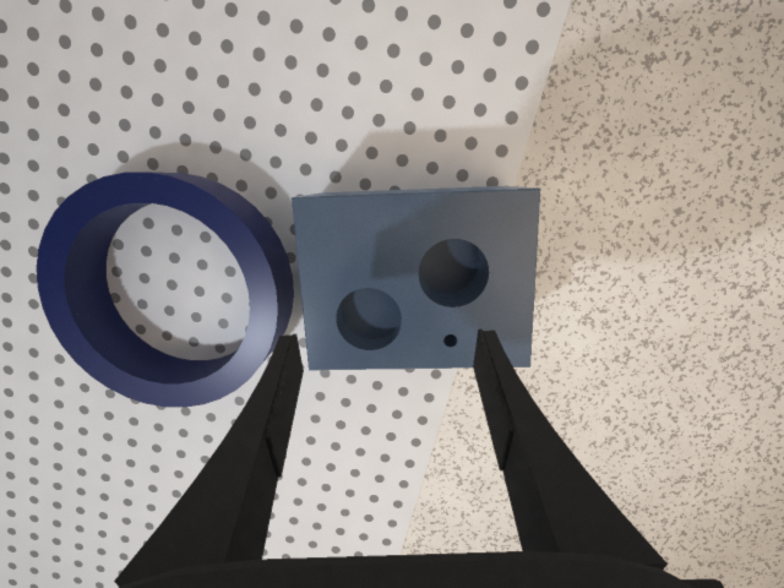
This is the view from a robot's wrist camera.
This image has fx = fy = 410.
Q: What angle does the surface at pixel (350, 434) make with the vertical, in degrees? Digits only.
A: 90
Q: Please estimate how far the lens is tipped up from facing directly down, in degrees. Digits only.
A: 16
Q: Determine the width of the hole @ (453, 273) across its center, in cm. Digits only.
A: 2
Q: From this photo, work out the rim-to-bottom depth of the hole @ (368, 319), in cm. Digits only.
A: 1
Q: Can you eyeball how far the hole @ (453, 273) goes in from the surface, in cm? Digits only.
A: 2
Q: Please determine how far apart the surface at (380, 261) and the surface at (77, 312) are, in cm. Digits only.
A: 13
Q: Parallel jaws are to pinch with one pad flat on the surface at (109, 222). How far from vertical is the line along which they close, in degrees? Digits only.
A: 90
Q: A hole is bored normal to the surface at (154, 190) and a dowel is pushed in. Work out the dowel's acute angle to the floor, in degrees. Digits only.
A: 90
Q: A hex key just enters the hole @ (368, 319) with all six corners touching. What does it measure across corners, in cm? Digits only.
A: 2
